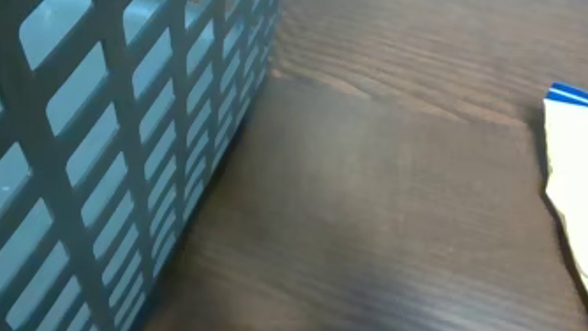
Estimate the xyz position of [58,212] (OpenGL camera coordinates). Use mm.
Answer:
(-67, -13, -161)

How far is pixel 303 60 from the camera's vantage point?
46.3cm

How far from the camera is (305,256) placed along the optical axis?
359mm

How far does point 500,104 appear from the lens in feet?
1.472

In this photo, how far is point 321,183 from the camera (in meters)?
0.392

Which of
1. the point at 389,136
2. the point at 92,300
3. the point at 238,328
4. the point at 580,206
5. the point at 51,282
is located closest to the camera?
the point at 51,282

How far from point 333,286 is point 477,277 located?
9.2cm

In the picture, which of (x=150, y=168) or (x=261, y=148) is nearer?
(x=150, y=168)

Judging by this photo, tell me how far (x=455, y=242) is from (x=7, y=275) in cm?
28.7

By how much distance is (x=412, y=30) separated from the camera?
494 millimetres

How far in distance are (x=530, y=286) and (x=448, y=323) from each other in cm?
6.2

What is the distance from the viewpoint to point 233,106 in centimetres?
34.0

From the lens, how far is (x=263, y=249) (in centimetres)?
35.9

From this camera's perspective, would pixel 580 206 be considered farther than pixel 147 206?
Yes

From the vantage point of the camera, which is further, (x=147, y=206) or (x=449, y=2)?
(x=449, y=2)

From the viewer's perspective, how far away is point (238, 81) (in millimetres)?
327

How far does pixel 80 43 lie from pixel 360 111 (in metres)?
0.310

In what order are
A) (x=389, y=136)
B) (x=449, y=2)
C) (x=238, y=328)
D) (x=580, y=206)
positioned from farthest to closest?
(x=449, y=2) > (x=389, y=136) > (x=580, y=206) > (x=238, y=328)

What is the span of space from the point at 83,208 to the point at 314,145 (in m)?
0.250

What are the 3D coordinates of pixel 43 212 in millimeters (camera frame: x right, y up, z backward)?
(-71, -13, -159)

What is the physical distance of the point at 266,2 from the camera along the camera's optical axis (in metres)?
0.319

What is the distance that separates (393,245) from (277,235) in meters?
0.075

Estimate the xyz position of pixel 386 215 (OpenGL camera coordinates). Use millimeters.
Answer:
(61, -34, -381)
